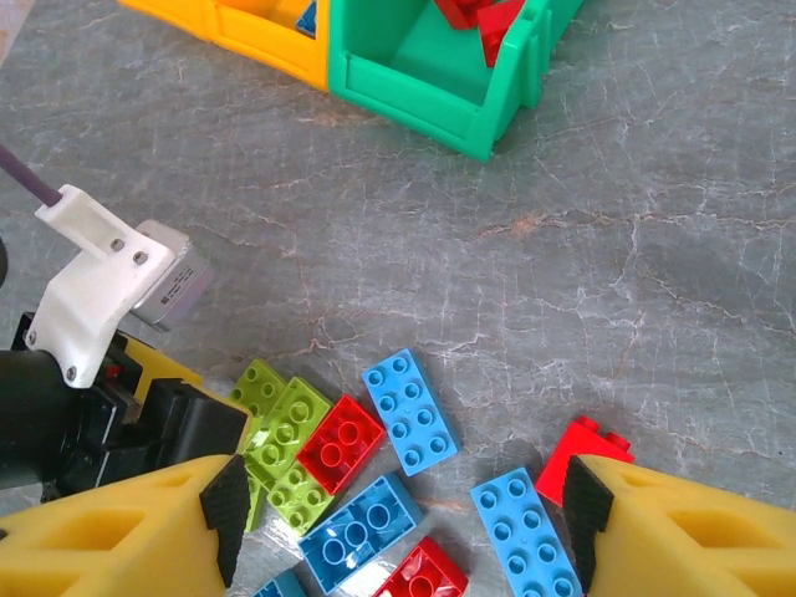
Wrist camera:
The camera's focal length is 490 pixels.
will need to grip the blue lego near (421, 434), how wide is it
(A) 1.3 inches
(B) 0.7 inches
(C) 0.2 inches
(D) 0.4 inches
(A)

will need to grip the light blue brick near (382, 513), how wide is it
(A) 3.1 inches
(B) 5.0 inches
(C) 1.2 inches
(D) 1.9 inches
(C)

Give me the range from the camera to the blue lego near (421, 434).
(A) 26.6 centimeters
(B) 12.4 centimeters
(A)

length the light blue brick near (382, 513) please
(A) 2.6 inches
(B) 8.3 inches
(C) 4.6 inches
(A)

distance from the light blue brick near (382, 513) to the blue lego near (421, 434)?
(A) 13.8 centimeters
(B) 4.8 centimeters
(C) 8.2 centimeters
(B)

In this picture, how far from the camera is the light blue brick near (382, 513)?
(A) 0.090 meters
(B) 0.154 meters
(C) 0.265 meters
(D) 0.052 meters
(C)

